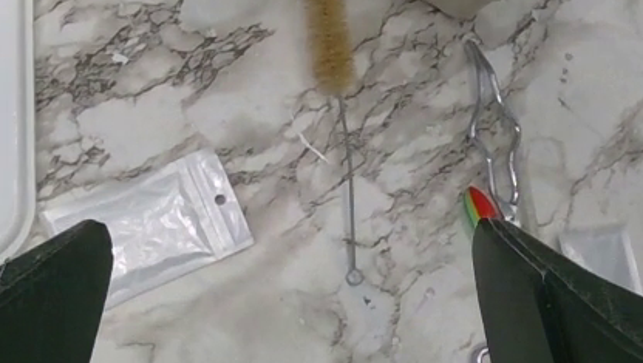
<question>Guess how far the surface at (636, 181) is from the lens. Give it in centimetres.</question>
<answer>45.0 cm, roughly.</answer>
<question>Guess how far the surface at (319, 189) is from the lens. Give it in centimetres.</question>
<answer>39.1 cm, roughly.</answer>
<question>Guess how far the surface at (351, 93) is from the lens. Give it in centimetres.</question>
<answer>40.9 cm, roughly.</answer>
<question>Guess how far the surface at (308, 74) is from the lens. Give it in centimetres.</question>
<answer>40.5 cm, roughly.</answer>
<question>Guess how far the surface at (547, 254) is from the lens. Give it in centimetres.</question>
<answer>12.0 cm, roughly.</answer>
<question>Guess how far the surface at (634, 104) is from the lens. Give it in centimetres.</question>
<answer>46.4 cm, roughly.</answer>
